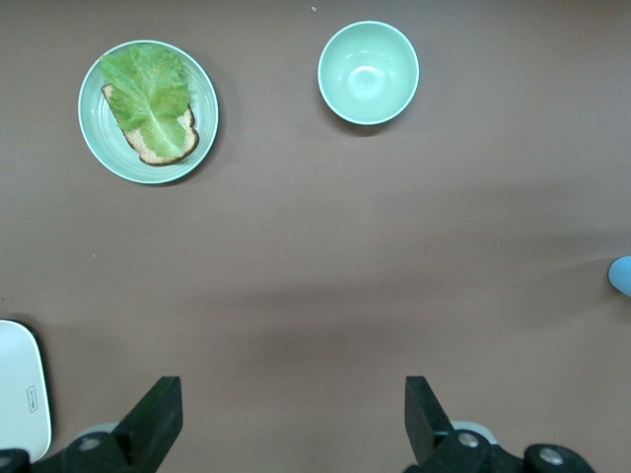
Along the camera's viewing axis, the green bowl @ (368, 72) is five hundred forty-eight millimetres out.
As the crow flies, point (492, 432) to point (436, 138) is four hundred eighty millimetres.
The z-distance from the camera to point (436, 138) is five hundred seventy millimetres.
